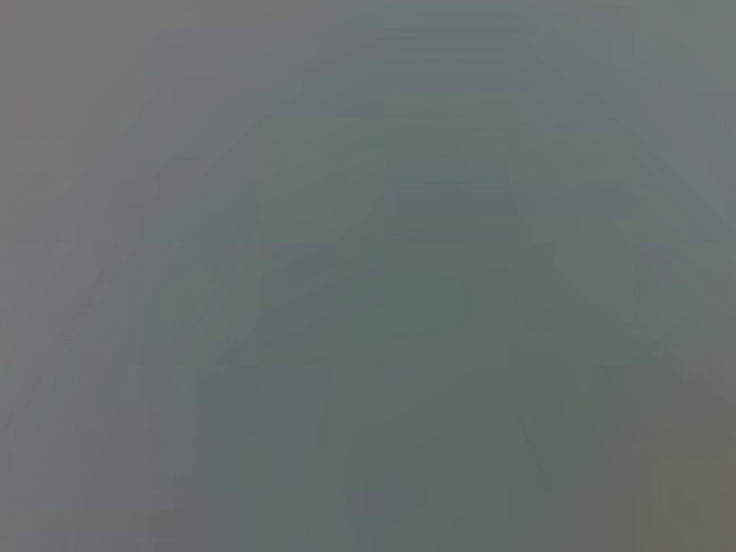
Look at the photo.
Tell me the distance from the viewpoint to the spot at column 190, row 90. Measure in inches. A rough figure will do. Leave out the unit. 12
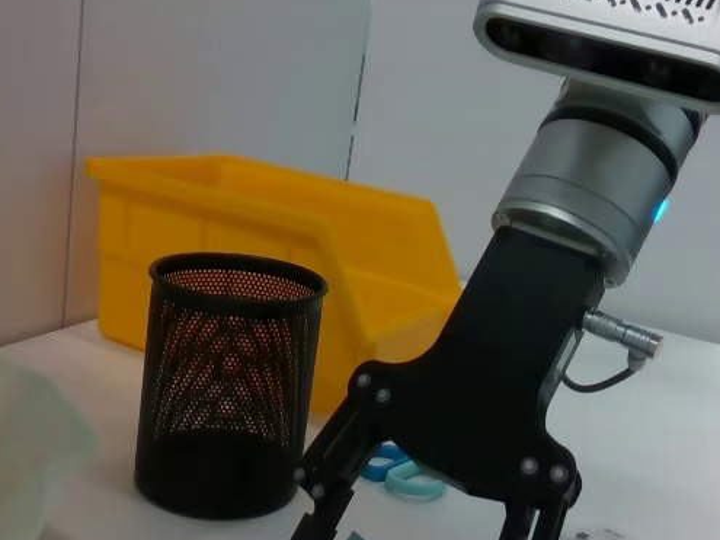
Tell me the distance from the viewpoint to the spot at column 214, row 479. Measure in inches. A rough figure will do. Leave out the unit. 16
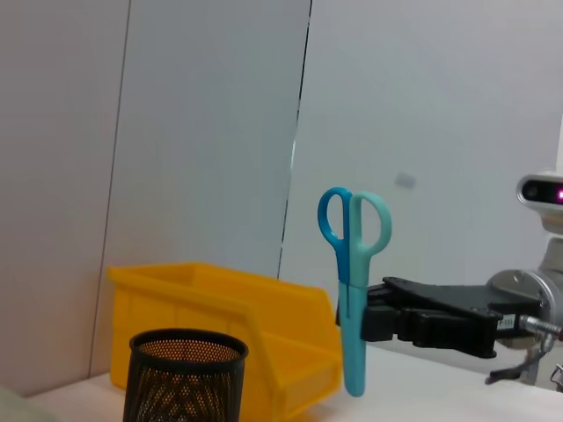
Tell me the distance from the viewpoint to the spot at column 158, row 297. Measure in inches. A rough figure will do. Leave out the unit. 21
